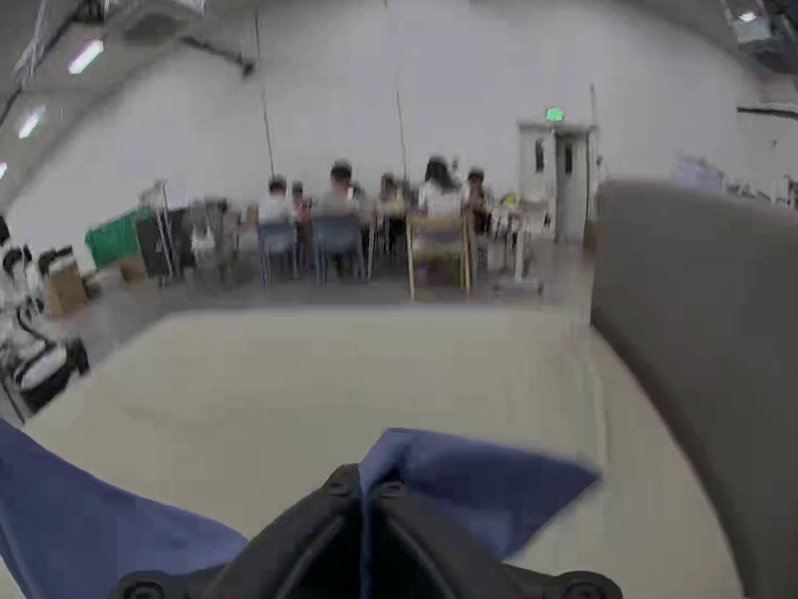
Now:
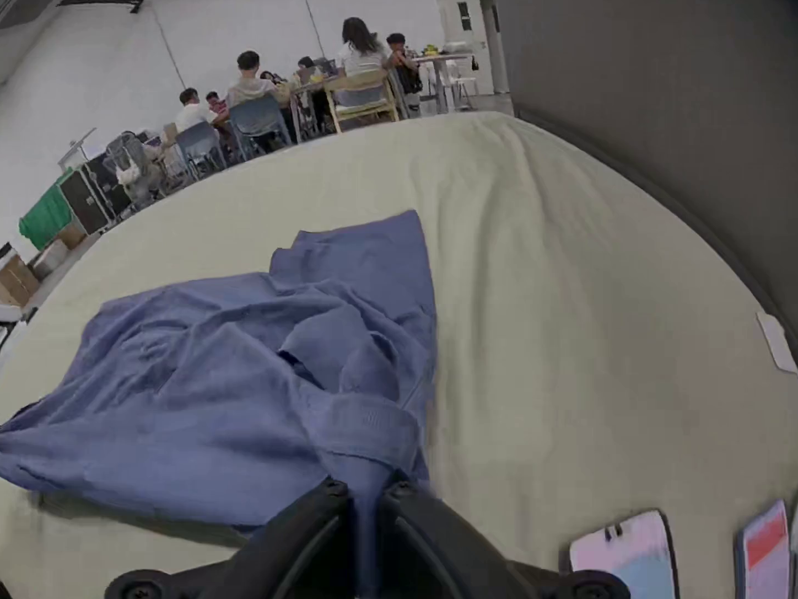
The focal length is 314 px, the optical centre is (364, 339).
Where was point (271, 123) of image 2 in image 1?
[349, 243]
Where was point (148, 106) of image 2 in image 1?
[234, 173]
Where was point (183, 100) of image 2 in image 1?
[271, 189]
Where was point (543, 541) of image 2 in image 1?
out of view
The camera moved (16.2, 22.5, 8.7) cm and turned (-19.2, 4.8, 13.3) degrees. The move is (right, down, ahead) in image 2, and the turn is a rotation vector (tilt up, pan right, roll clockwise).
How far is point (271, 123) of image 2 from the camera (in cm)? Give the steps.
In image 1: (349, 243)
Lens distortion: too large to triangulate
Estimated depth ≈ 241.5 cm
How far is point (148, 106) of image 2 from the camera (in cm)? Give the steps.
In image 1: (234, 173)
Lens distortion: too large to triangulate
Estimated depth ≈ 396.5 cm
